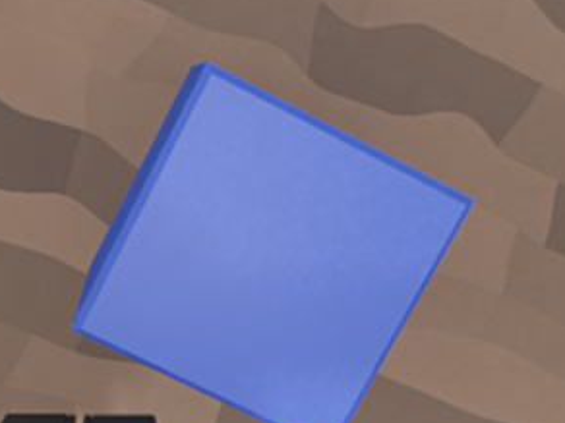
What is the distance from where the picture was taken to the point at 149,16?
0.384 ft

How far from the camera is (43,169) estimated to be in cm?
11.8

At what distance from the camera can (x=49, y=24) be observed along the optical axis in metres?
0.115

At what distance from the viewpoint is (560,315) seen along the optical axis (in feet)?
0.442

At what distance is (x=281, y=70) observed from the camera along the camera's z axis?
12.2 centimetres
